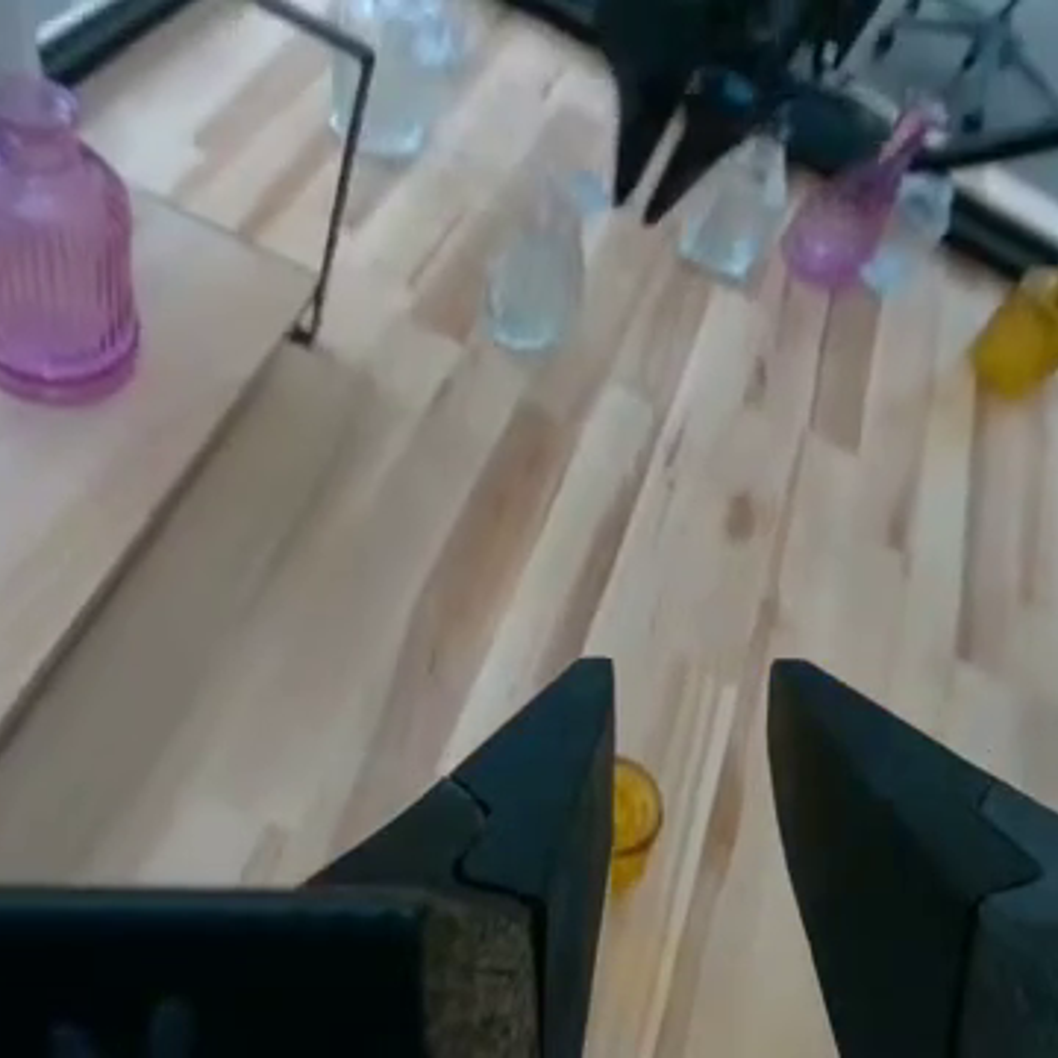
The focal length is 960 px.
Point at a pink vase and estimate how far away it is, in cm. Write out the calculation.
Location: (39, 195)
Edge pixels: (35, 79), (52, 399)
Size in the image = sqrt((52 - 35)**2 + (399 - 79)**2) = 320 px
Real size ~ 12.5 cm
Depth = focal length * real size / size in the image = 960 * 12.5 / 320 = 37.5 cm
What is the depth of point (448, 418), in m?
0.540
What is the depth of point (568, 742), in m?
0.082
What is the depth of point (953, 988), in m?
0.063
